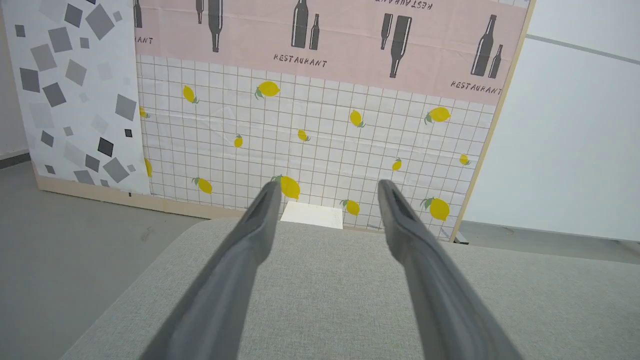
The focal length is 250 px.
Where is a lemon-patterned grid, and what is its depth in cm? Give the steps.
Pixel: (336, 159)
Opposite edges: (142, 124), (472, 172)
Size in the image = √((472 - 142)² + (172 - 124)²) = 333 px
Real size ≈ 126.0 cm
Depth = focal length × real size / size in the image = 250 × 126.0 / 333 = 94.6 cm
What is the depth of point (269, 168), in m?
0.956
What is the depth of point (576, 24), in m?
0.859
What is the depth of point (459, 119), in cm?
85.3
